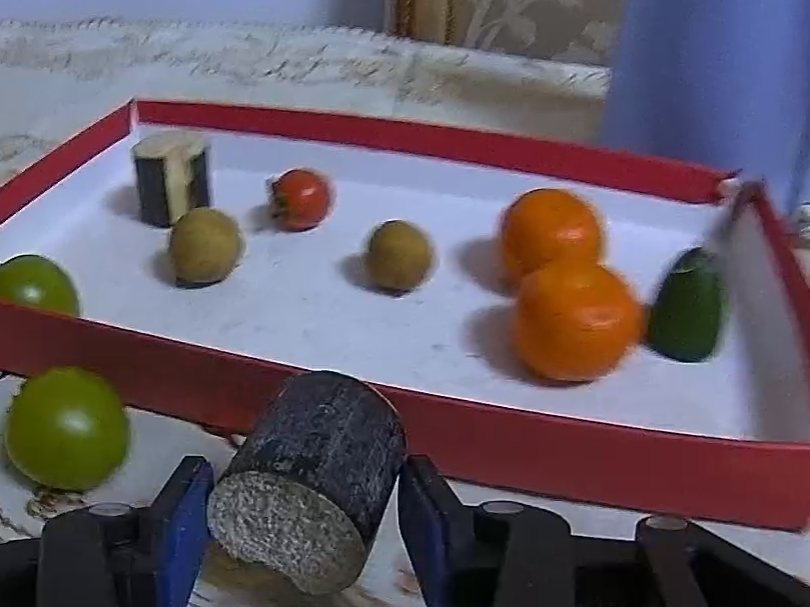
Carrying the green tomato at x=65, y=434 to the red tomato at x=299, y=200 means a horizontal move to the right in the frame.
the blue kettle is the destination; in depth from the camera, the green tomato at x=65, y=434 goes farther
In order to be centred horizontally, the blue kettle would have to be shifted to the left.
Vertical direction in the photo, the red tomato at x=299, y=200 to the blue kettle: up.
